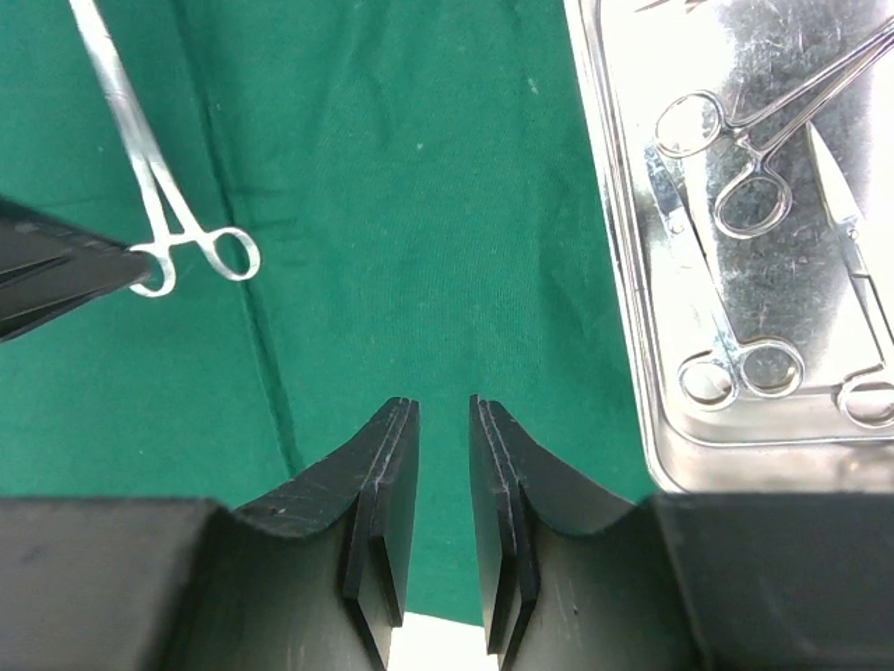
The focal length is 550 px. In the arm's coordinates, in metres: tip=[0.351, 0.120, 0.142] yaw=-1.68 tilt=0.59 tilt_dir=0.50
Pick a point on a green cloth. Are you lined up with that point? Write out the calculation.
Green cloth: at (396, 146)
Going straight down, the gripper lands at: (536, 274)
Error right in the image ≈ -0.073 m
Error up in the image ≈ 0.056 m
Image right, in the arm's axes = (cos(yaw), sin(yaw)) = (cos(-1.68), sin(-1.68)) = (-0.109, -0.994)
Image up, in the arm's axes = (-sin(yaw), cos(yaw)) = (0.994, -0.109)
Move = error right × image right + error up × image up = -0.073 × (-0.109, -0.994) + 0.056 × (0.994, -0.109) = (0.064, 0.066) m
New position = tip + move = (0.351, 0.120) + (0.064, 0.066) = (0.415, 0.186) m
Distance to move = √(0.064² + 0.066²) = 0.092 m
Lined up (within 0.02 m)? 0.092 ≥ 0.02, so no
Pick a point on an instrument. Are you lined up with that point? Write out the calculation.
Instrument: at (150, 168)
Going straight down, the gripper lands at: (536, 274)
Error right in the image ≈ -0.225 m
Error up in the image ≈ 0.041 m
Image right, in the arm's axes = (cos(yaw), sin(yaw)) = (cos(-1.68), sin(-1.68)) = (-0.109, -0.994)
Image up, in the arm's axes = (-sin(yaw), cos(yaw)) = (0.994, -0.109)
Move = error right × image right + error up × image up = -0.225 × (-0.109, -0.994) + 0.041 × (0.994, -0.109) = (0.065, 0.219) m
New position = tip + move = (0.351, 0.120) + (0.065, 0.219) = (0.416, 0.339) m
Distance to move = √(0.065² + 0.219²) = 0.228 m
Lined up (within 0.02 m)? 0.228 ≥ 0.02, so no
